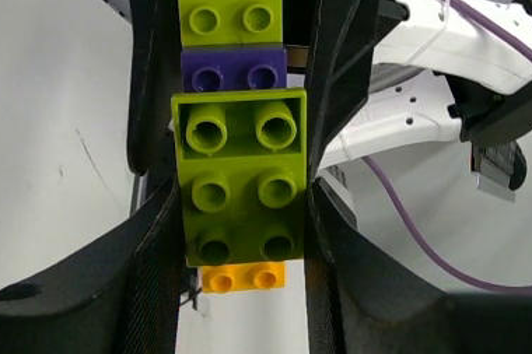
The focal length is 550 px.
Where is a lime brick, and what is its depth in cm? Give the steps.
Pixel: (240, 183)
Endpoints: (178, 181), (304, 174)
Size in pixels = sqrt((304 - 178)^2 + (181 - 174)^2) = 126 px
Actual size ≈ 3.0 cm
Distance = focal length * actual size / size in pixels = 550 * 3.0 / 126 = 13.1 cm
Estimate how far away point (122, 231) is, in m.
0.105
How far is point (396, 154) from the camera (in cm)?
132.8
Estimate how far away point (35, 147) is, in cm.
50.8
